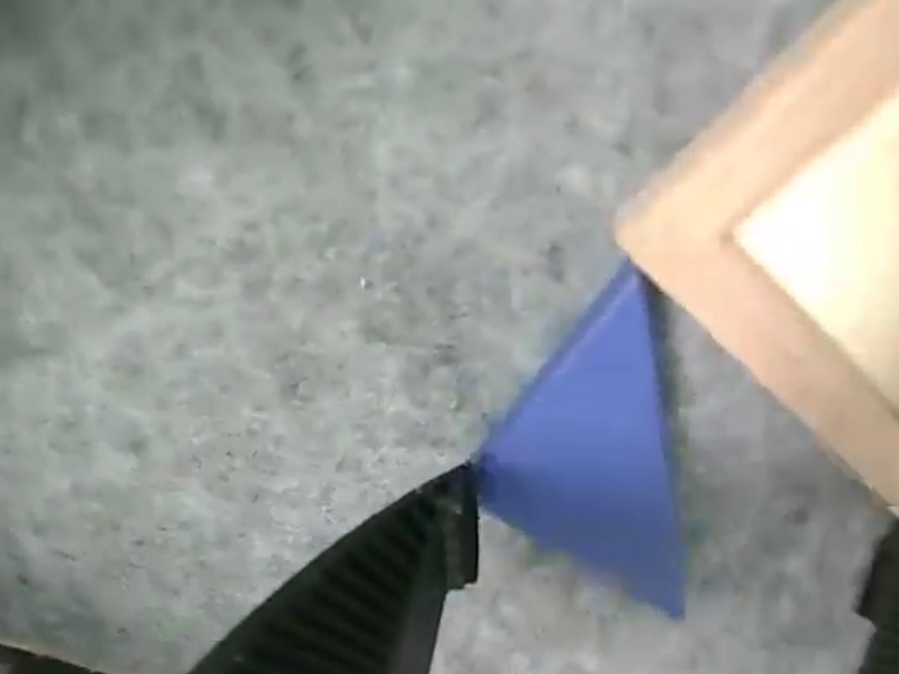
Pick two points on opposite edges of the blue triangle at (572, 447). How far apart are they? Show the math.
Actual size ~ 3.1 cm
Endpoints: (480, 458), (668, 437)
Apparent size = sqrt((668 - 480)**2 + (458 - 437)**2) = 189 px
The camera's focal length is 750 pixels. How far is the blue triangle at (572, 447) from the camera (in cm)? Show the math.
Depth = focal length * actual size / apparent size = 750 * 3.1 / 189 = 12.3 cm
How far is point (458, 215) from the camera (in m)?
0.111
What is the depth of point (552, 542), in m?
0.128
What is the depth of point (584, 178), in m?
0.108
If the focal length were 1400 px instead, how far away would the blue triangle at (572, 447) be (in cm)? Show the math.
Depth = focal length * actual size / apparent size = 1400 * 3.1 / 189 = 23.0 cm
